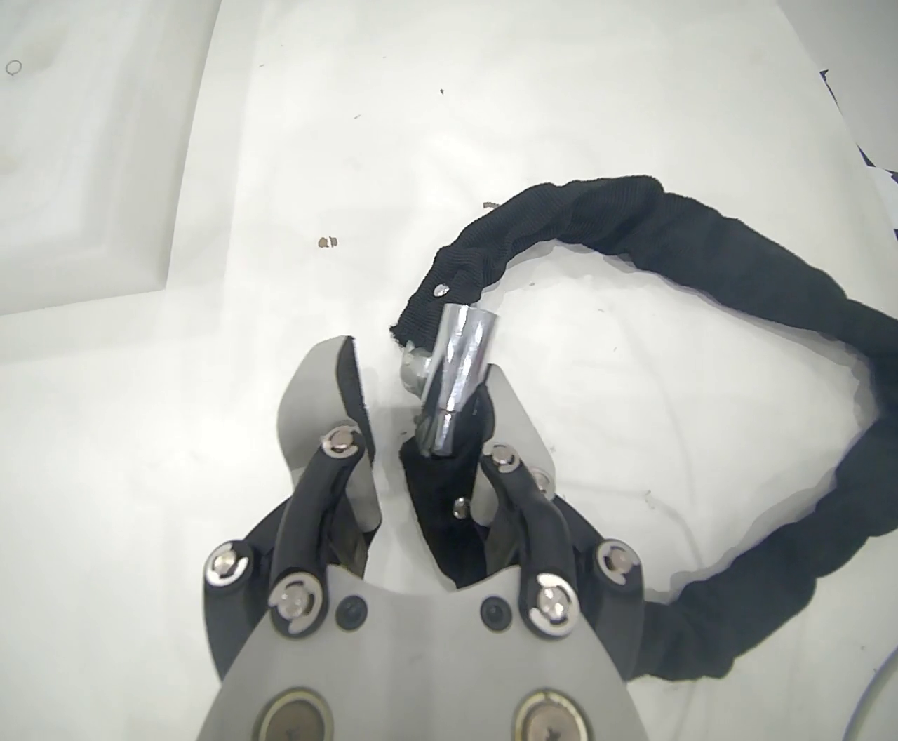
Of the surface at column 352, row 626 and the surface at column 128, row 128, the surface at column 352, row 626 is higher.
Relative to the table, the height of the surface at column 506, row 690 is 3 inches.
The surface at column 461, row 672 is 3 inches above the table.
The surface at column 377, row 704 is 3 inches above the table.
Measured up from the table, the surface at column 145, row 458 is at 0 inches.
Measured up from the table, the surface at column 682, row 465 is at 0 inches.
